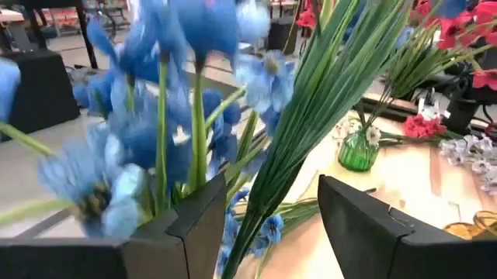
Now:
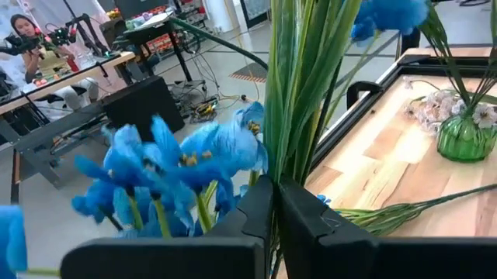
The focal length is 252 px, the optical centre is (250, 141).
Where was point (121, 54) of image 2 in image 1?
[2, 11]
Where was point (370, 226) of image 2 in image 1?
[288, 216]
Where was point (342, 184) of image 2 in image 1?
hidden
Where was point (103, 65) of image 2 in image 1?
out of view
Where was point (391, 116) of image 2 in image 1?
hidden
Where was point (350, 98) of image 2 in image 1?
hidden
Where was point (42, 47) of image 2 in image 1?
out of view
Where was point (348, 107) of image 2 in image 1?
hidden
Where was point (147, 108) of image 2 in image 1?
[30, 87]
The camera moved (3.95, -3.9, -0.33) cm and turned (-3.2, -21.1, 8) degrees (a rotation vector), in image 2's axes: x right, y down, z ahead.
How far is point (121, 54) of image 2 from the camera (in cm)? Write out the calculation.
Match in image 1: (2, 11)
Lens distortion: small
Without the rotation = (2, 11) rotated by (3.2, 21.1, -8) degrees = (125, 49)
Disparity in y = 49 - 54 = -5 px, too small to triangulate
Depth ≈ 251.5 cm
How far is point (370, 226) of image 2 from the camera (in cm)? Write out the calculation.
Match in image 1: (288, 216)
Lens distortion: small
Without the rotation = (288, 216) rotated by (3.2, 21.1, -8) degrees = (403, 197)
Disparity in x = 403 - 370 = 33 px
Pixels from centre = 403 - 250 = 153 px
Depth = (focal length × move right - pixels from centre × move ahead) / disparity = (252 × 3.95 - 153 × (-0.33)) / 33 = (995.4 - (-50.49)) / 33 = 1045.89 / 33 = 31.7 cm
